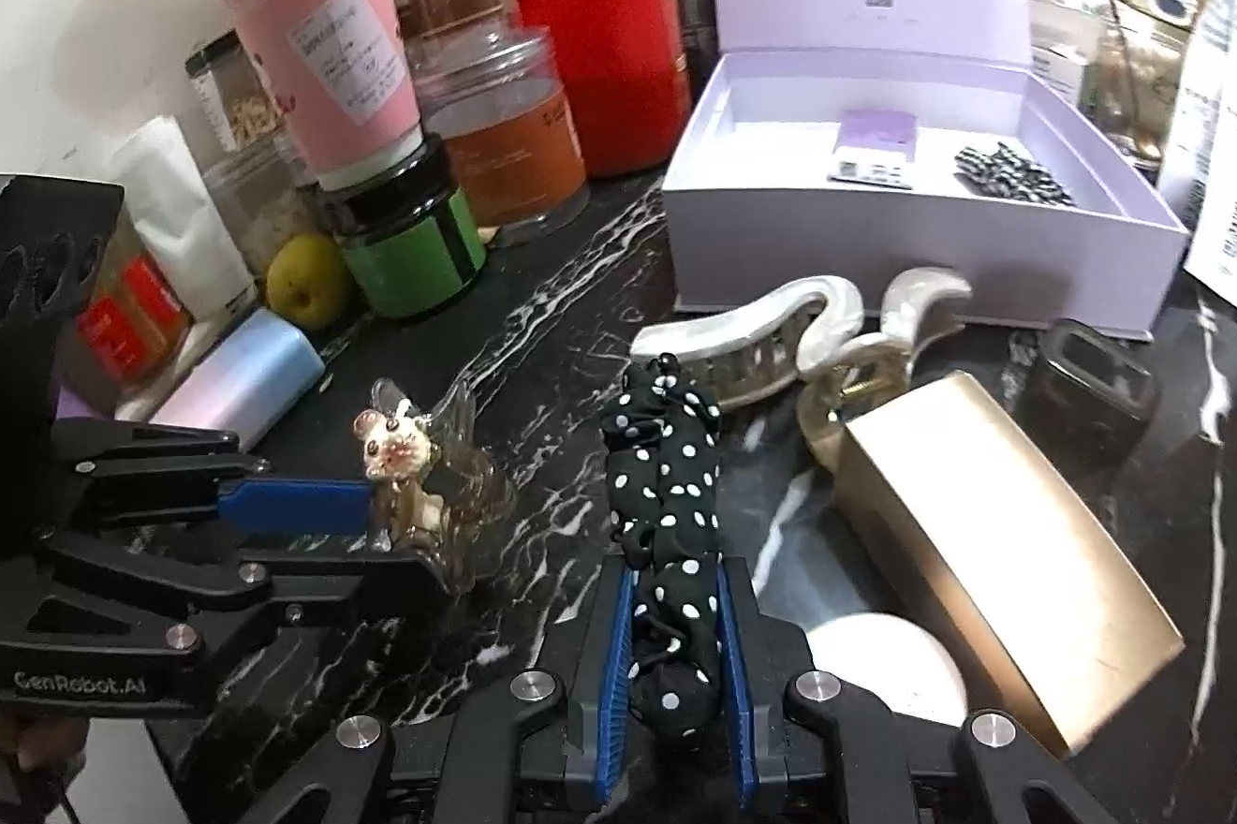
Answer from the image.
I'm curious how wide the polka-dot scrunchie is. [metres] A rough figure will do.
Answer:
0.02 m
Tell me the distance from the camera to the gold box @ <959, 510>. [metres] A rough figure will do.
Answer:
0.12 m
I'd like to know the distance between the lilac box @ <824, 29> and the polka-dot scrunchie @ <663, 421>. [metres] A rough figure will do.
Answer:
0.33 m
